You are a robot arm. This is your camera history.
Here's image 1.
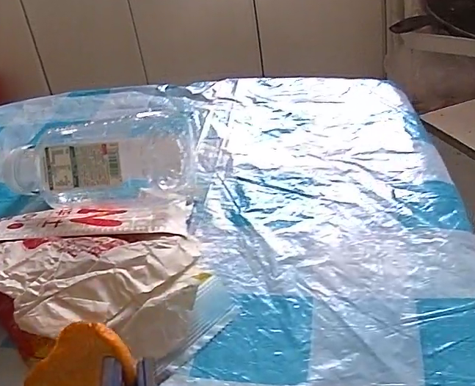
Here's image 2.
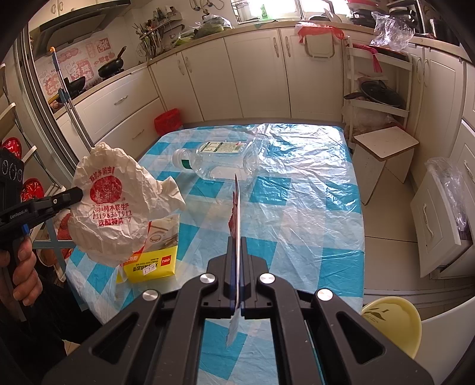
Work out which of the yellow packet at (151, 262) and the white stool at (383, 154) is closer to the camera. yellow packet
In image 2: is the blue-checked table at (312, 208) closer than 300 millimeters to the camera Yes
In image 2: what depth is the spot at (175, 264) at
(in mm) 217
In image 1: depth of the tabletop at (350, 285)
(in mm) 240
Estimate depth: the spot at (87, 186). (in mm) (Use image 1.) 269
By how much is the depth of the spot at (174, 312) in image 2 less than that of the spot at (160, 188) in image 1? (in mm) 216
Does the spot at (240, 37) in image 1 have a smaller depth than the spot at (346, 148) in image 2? No
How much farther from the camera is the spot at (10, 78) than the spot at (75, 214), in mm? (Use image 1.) 1177
